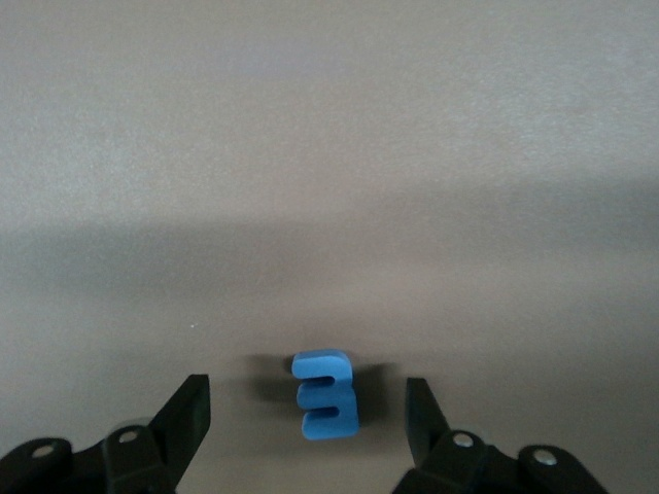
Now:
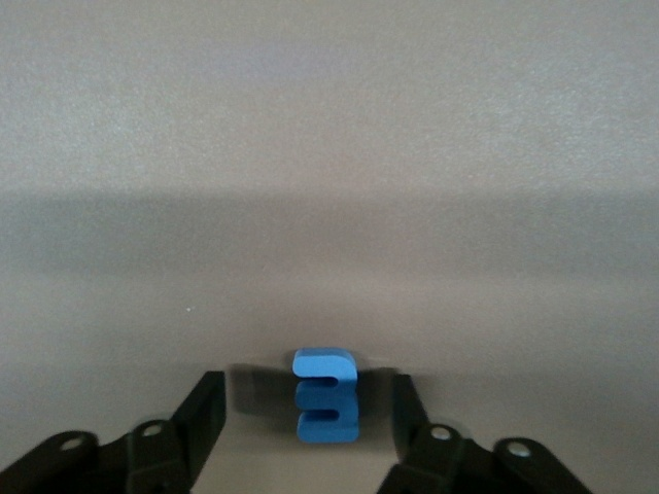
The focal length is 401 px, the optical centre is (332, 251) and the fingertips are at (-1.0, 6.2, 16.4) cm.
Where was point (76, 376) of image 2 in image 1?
[95, 397]
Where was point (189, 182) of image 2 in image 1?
[183, 210]
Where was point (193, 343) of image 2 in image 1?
[199, 356]
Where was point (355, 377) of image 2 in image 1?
[351, 374]
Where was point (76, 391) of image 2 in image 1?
[96, 412]
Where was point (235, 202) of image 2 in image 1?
[225, 224]
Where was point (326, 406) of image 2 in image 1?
[326, 404]
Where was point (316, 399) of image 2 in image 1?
[317, 399]
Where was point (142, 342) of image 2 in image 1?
[153, 360]
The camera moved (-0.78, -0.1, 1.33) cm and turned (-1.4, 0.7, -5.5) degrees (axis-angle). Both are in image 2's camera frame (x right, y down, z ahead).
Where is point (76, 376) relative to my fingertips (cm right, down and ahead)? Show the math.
In image 1: (95, 397)
Lens distortion: small
Without the rotation = (95, 397) rotated by (1.4, -0.7, 5.5) degrees = (78, 364)
Shift in y = 364 - 376 = -12 px
Pixels from centre = 364 - 251 = 113 px
Depth = (focal length * move down - pixels from centre * move ahead) / shift = (401 * (-0.1) - 113 * 1.33) / (-12) = (-40.1 - 150.29) / (-12) = -190.39 / (-12) = 15.9 cm
Right of the camera = (x - centre x) * depth / focal length = (76 - 332) * 15.9 / 401 = -10.2 cm
Down from the camera = (y - centre y) * depth / focal length = (376 - 251) * 15.9 / 401 = 5.0 cm
From the fingertips = (right, down, depth) - fingertips = (-10.2, 5.0, 15.9) - (-1.0, 6.2, 16.4) = (-9.2, -1.2, -0.5) cm
Would closing now pinch that exact spot? no
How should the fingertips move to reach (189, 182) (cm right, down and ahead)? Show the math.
In image 1: (183, 210)
Lens distortion: small
Without the rotation = (183, 210) rotated by (1.4, -0.7, 5.5) degrees = (182, 185)
Shift in x = 182 - 189 = -7 px, too small to triangulate
Depth: about 14.5 cm
Right of the camera = (x - centre x) * depth / focal length = (189 - 332) * 14.5 / 401 = -5.2 cm
Down from the camera = (y - centre y) * depth / focal length = (182 - 251) * 14.5 / 401 = -2.5 cm
From the fingertips = (right, down, depth) - fingertips = (-5.2, -2.5, 14.5) - (-1.0, 6.2, 16.4) = (-4.2, -8.7, -1.9) cm
Would closing now pinch that exact spot? no
